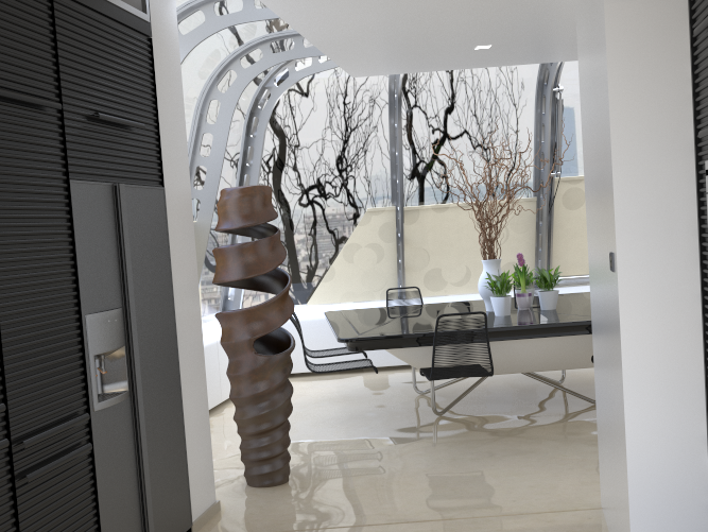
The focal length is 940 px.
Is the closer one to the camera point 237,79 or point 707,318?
point 707,318

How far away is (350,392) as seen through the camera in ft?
29.1

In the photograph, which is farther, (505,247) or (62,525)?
(505,247)

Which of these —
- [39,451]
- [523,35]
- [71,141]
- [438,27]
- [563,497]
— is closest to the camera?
[39,451]

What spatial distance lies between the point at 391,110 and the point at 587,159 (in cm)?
548

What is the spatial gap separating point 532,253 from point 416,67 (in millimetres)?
3016

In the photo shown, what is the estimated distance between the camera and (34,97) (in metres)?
3.45

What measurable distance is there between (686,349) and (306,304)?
7.33 metres

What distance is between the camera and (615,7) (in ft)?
11.2

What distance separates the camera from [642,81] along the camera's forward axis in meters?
3.40

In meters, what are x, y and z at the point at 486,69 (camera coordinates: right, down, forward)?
(1.34, -1.99, 9.78)

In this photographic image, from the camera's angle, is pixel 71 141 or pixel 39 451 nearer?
pixel 39 451

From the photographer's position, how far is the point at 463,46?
7.59 m

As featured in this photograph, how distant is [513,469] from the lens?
575cm

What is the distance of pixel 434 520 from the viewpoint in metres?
4.85

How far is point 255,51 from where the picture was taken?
335 inches

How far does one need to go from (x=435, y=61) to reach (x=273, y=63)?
1.40 m

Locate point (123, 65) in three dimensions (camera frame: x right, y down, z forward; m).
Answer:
(-1.07, -0.93, 4.34)

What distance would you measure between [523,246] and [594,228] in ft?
20.2

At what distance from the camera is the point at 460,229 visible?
10.4 meters

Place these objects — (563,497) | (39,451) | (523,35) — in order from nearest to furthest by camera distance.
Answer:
(39,451), (563,497), (523,35)

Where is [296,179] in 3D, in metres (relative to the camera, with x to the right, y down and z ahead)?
(-0.62, -0.92, 10.10)

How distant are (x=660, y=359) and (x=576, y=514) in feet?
5.46
